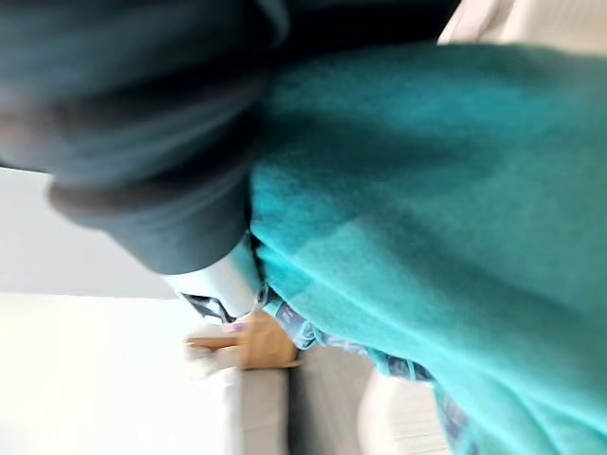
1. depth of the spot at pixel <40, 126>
Its depth is about 4.1 in.
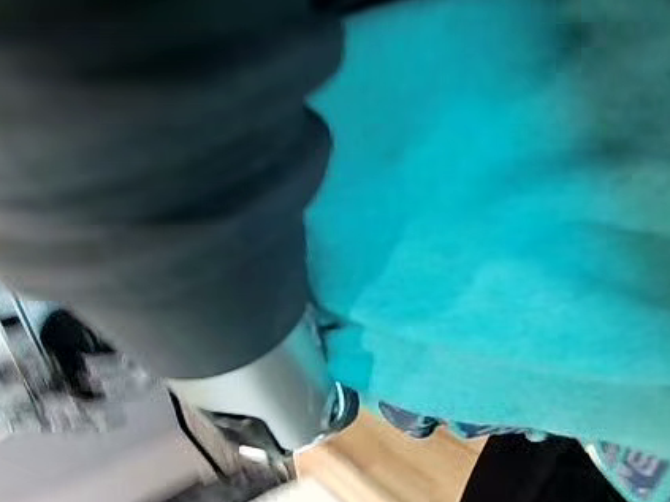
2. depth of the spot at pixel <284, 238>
Its depth is about 4.1 in.
